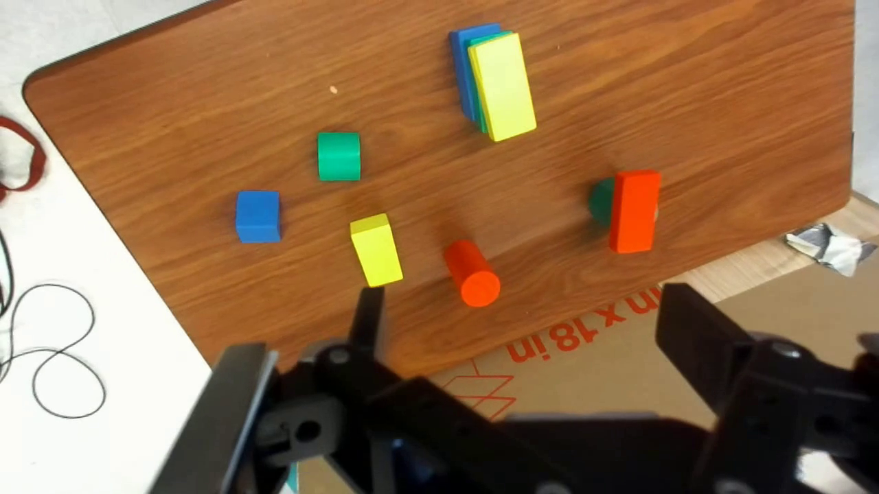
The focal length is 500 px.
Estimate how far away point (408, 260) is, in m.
0.413
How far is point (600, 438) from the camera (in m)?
0.091
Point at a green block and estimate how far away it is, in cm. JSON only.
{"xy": [338, 156], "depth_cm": 34.7}
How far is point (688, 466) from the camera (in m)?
0.084
